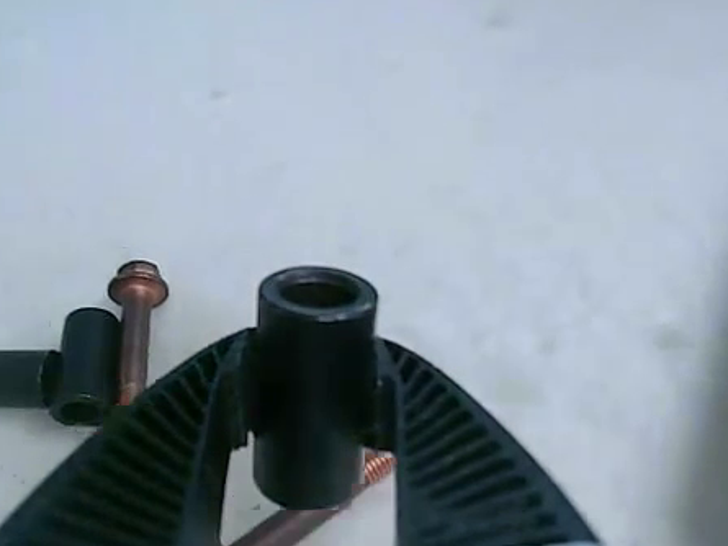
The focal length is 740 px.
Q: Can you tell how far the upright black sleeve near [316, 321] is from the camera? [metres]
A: About 0.115 metres
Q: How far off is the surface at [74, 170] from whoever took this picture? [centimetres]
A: About 31.3 centimetres
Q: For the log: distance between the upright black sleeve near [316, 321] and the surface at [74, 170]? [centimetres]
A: About 23.6 centimetres
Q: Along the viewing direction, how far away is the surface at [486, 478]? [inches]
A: About 3.9 inches
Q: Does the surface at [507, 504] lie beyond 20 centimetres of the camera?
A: No
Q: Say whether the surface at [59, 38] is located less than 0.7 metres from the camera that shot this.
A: Yes
